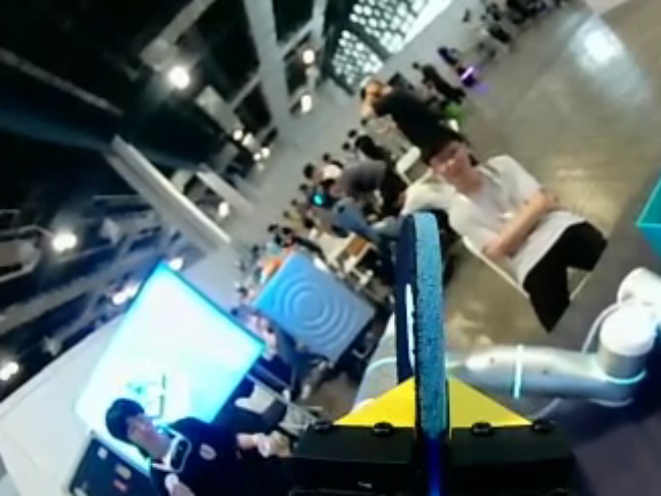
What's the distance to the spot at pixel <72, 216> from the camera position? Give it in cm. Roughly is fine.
590
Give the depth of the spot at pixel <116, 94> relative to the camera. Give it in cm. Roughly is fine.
533
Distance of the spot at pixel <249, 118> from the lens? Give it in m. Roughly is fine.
7.71
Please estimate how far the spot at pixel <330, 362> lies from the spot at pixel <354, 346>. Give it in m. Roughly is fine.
0.26
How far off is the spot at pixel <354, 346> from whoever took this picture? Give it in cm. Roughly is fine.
369
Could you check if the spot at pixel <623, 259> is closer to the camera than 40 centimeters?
No.
